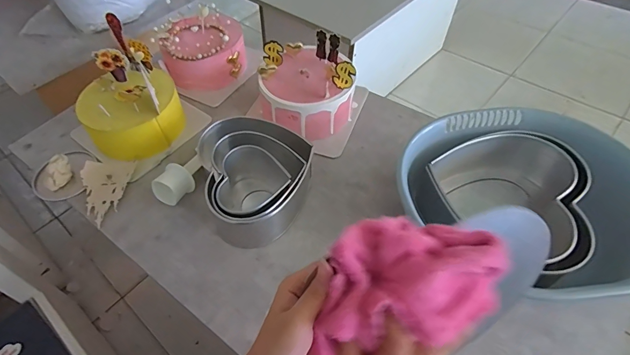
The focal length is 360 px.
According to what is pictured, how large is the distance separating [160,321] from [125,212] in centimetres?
48.7

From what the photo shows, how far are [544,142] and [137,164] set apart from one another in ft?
2.135

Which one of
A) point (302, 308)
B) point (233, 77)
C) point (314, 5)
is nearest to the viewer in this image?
point (302, 308)

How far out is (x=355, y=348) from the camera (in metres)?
0.279

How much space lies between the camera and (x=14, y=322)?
2.087 ft

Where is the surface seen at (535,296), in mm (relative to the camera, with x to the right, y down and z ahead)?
(237, 130, 417)

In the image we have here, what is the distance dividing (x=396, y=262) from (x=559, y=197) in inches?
14.70

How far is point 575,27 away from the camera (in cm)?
180.9

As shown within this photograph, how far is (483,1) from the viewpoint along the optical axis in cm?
188.6

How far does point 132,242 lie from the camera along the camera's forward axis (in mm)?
550

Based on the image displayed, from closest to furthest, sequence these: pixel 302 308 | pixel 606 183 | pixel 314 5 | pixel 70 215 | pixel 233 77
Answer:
pixel 302 308 < pixel 606 183 < pixel 233 77 < pixel 70 215 < pixel 314 5

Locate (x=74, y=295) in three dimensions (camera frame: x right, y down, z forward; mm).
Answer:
(-655, 320, 922)

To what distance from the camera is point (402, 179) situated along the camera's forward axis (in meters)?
0.507

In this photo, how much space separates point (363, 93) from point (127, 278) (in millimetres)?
805

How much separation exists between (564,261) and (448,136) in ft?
0.731

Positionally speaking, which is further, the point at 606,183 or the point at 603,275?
the point at 606,183

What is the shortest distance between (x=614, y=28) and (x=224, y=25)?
73.54 inches

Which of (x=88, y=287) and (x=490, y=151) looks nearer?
(x=490, y=151)

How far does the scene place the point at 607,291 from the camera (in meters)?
0.412

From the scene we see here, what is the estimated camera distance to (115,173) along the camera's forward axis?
623 millimetres

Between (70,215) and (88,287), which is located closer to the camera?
(88,287)

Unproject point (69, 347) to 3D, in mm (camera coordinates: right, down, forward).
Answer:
(-459, 318, 628)

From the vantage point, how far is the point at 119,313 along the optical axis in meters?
0.932
